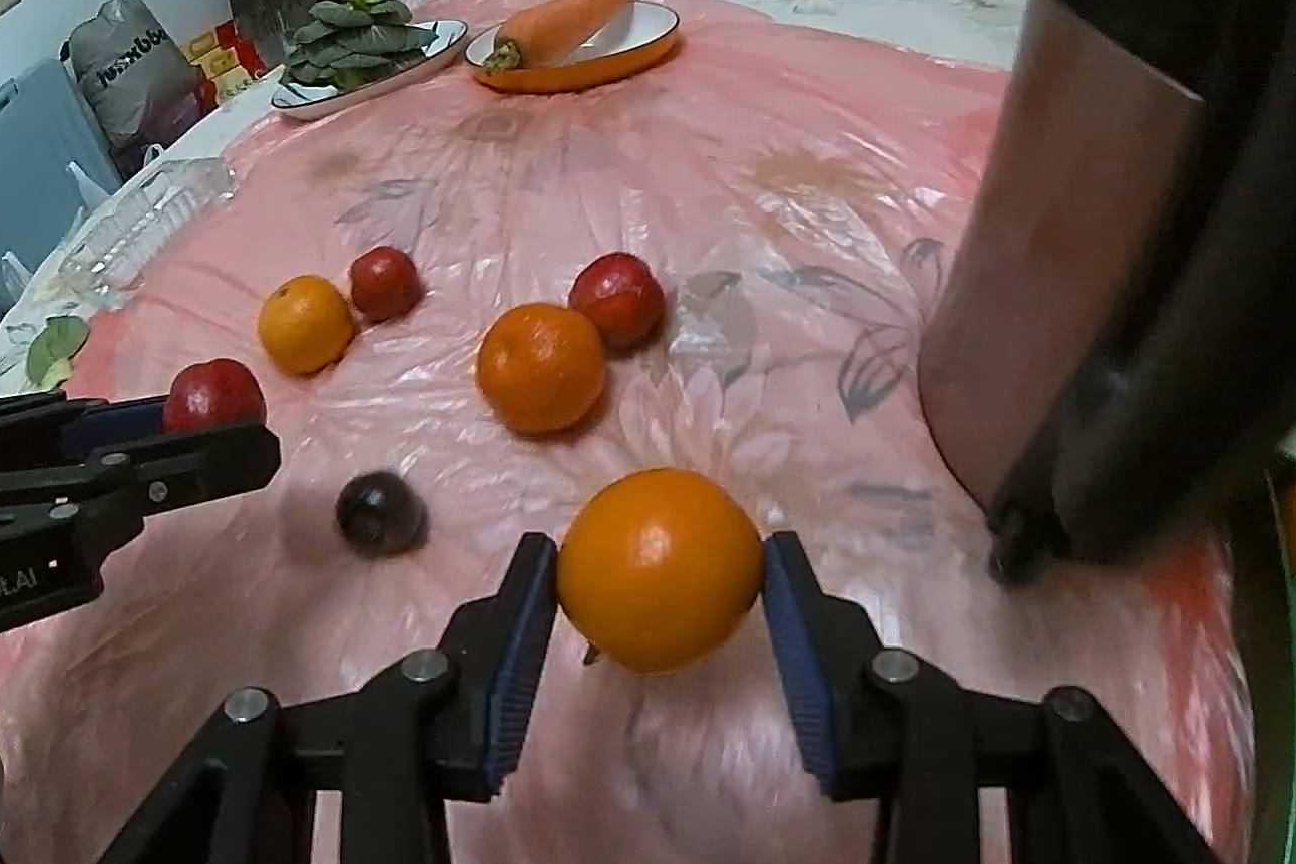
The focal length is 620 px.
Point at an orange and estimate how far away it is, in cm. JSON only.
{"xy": [660, 568], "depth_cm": 10.3}
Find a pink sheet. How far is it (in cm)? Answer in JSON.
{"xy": [778, 196], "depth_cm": 27.8}
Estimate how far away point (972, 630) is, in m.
0.154
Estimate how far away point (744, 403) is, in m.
0.207
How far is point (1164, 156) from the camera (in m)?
0.086
